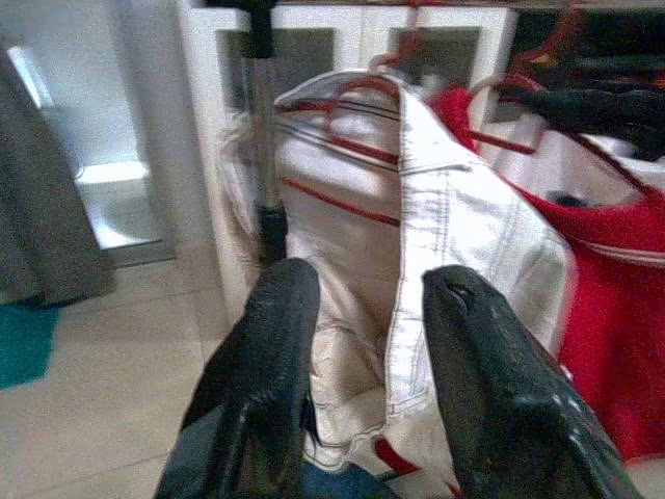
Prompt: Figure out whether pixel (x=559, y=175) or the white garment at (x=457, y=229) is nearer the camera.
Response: The white garment at (x=457, y=229).

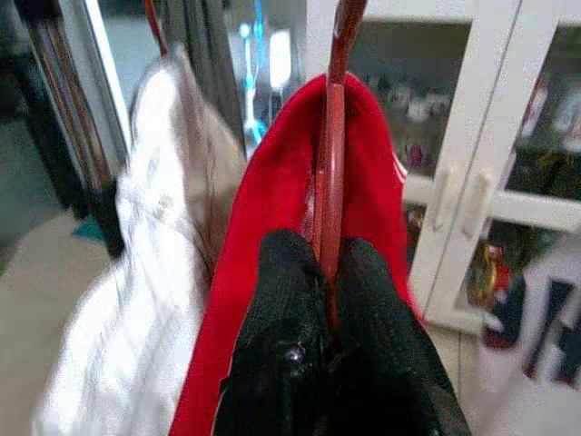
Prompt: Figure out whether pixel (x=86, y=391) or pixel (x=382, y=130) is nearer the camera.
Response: Pixel (x=382, y=130).

